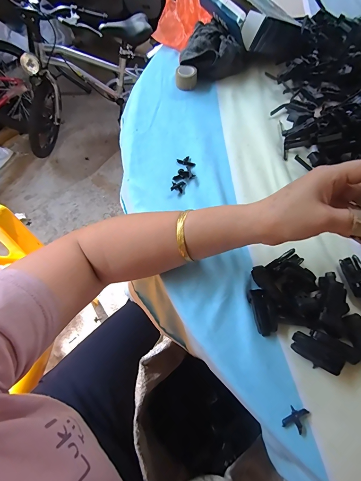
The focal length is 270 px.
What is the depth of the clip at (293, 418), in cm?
24.5
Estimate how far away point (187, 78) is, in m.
0.454
